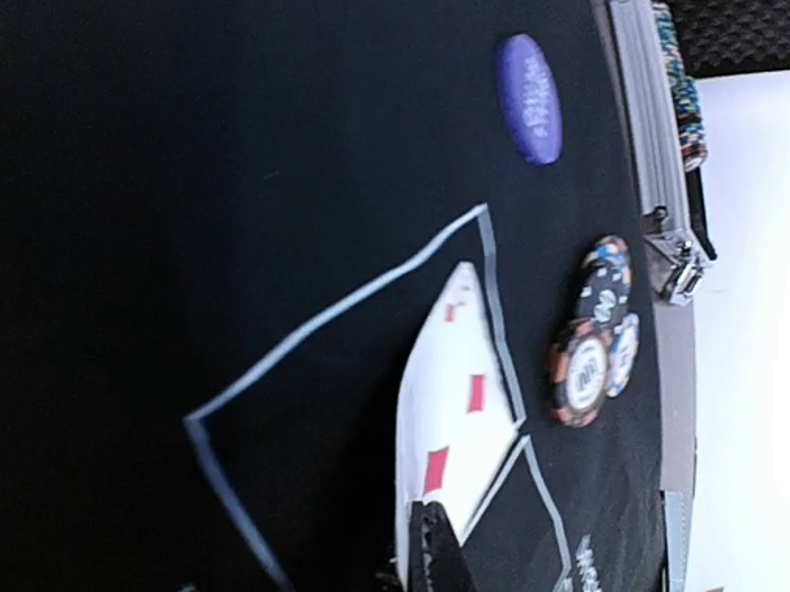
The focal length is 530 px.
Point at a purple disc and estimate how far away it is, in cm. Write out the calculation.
Position in the image: (526, 88)
Endpoints: (513, 36), (545, 163)
Size in pixels = √((545 - 513)² + (163 - 36)²) = 131 px
Actual size ≈ 4.5 cm
Distance = focal length × actual size / size in pixels = 530 × 4.5 / 131 = 18.2 cm
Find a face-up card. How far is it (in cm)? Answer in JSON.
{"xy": [453, 411], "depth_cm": 11.9}
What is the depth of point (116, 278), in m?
0.06
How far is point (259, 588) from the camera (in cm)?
7.1
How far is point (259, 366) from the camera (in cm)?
7.8
